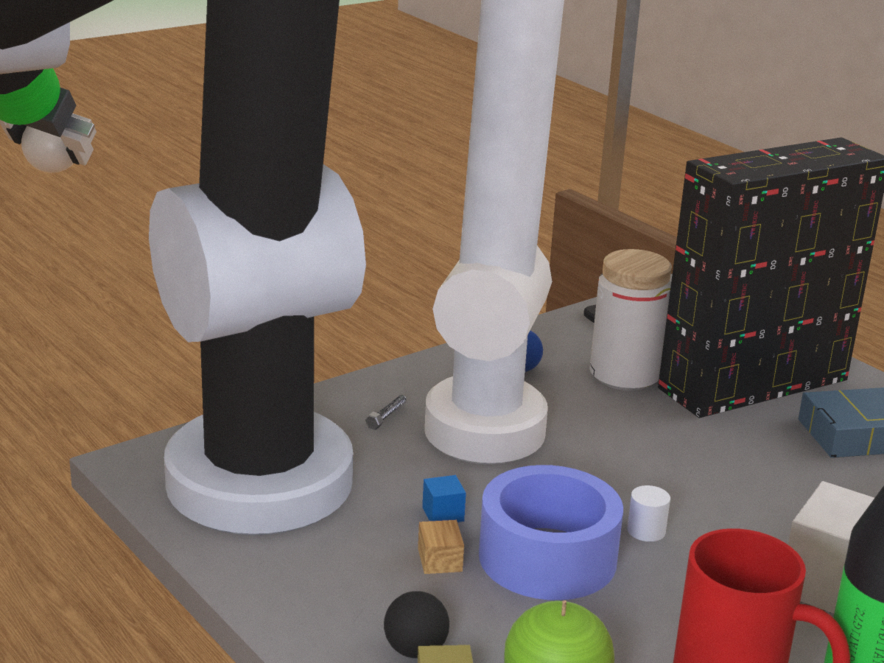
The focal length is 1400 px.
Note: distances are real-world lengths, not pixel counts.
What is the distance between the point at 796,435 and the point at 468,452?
291 mm

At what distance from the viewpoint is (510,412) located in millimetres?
1138

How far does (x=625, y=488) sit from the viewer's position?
1108 mm

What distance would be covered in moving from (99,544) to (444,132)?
8.291 feet

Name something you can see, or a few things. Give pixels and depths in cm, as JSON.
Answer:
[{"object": "ball", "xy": [415, 622], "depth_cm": 88.9}, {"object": "bolt", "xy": [379, 416], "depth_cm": 117.1}]

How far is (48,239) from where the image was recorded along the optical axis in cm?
377.6

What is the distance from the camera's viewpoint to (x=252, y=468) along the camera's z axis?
3.393ft

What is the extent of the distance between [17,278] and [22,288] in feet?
0.205

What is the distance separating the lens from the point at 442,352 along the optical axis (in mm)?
1306

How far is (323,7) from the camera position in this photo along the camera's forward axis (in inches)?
34.22

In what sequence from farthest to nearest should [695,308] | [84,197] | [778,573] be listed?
[84,197]
[695,308]
[778,573]

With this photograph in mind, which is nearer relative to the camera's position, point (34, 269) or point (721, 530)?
point (721, 530)

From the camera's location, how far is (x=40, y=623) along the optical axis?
232.5cm

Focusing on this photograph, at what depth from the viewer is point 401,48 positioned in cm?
568.8

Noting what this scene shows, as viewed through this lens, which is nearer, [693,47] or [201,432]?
[201,432]

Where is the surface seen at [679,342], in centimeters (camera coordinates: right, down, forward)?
(20.7, 1.0, 121.9)

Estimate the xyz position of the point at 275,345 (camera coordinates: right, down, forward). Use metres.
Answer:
(-0.118, 0.010, 0.993)

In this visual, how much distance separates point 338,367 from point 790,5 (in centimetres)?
211.4
